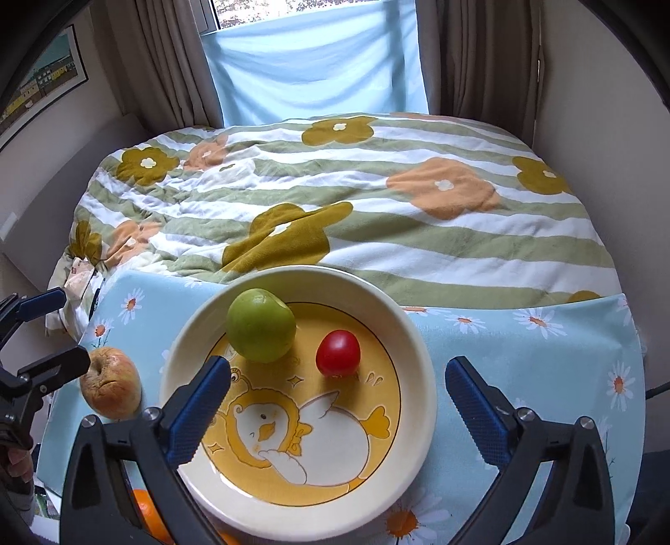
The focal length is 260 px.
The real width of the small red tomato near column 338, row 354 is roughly 2.9 centimeters.
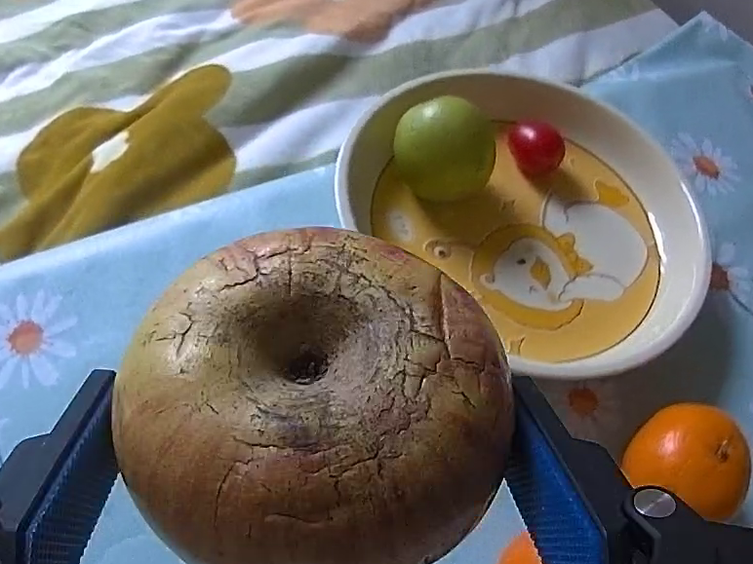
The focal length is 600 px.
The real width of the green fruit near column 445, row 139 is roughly 5.2 centimeters.
